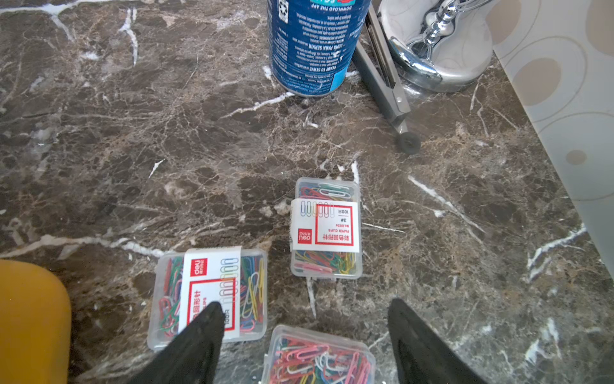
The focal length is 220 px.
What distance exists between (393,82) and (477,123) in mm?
113

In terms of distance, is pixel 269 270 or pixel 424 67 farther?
pixel 424 67

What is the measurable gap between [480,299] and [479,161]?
0.419ft

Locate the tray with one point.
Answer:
(33, 316)

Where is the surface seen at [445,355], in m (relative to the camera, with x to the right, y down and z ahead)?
(0.042, 0.046, 0.064)

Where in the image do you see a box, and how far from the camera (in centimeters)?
(318, 356), 13.7 centimeters

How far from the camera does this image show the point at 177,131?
0.626 ft

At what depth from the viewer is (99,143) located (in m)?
0.178

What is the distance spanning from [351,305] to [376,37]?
0.828 feet

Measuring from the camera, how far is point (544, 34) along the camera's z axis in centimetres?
29.2

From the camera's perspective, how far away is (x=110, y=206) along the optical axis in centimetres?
16.6

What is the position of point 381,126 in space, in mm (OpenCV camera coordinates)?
(78, -62, 223)

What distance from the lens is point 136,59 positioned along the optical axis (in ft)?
0.679

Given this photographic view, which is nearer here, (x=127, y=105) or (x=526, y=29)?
(x=127, y=105)

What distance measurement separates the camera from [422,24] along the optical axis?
0.249m

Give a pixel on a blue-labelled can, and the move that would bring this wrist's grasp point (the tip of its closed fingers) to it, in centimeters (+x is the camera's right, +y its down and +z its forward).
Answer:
[315, 42], offset (0.7, -15.8, 7.2)

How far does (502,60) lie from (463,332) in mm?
393

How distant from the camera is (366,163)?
0.681 ft

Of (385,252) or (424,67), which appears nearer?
(385,252)

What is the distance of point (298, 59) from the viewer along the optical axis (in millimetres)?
184
